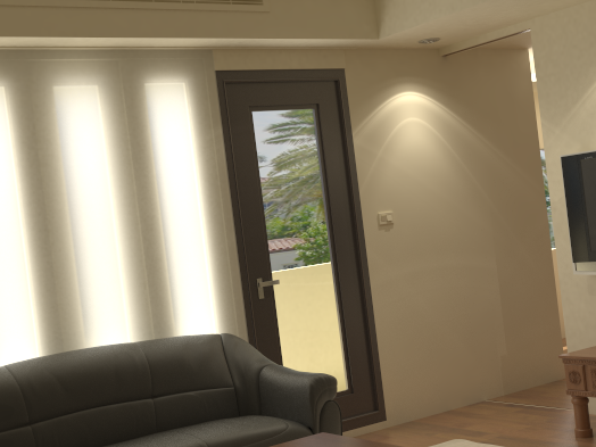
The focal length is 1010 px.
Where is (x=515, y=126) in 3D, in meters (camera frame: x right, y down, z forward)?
(1.68, -0.74, 7.73)

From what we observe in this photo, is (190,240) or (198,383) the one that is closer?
(198,383)

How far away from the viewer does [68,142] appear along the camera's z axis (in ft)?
18.8

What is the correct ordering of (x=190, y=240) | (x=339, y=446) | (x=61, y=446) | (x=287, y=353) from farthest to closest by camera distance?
(x=287, y=353), (x=190, y=240), (x=61, y=446), (x=339, y=446)

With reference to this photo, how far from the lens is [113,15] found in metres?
5.63

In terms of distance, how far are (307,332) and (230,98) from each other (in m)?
1.60

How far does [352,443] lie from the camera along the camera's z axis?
4363mm

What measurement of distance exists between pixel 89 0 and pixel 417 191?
2737 mm

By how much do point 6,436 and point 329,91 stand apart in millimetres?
3129

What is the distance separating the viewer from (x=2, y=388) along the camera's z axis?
16.6ft

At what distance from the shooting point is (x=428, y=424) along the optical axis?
6.79 m

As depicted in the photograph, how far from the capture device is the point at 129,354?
548 cm

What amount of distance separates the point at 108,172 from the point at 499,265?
125 inches

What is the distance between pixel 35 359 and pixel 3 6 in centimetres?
184

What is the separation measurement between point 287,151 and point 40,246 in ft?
5.89

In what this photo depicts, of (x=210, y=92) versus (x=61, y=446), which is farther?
(x=210, y=92)

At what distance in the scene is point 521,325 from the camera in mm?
7628

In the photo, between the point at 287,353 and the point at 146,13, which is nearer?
the point at 146,13

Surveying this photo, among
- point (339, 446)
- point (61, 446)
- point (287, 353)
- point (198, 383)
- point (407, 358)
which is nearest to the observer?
point (339, 446)

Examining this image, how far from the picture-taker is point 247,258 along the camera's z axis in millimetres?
6371

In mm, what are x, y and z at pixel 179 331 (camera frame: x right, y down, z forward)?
(-708, 645, 6026)

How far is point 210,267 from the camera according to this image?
6174 millimetres

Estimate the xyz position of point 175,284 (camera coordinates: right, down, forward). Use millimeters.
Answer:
(-729, 368, 6039)
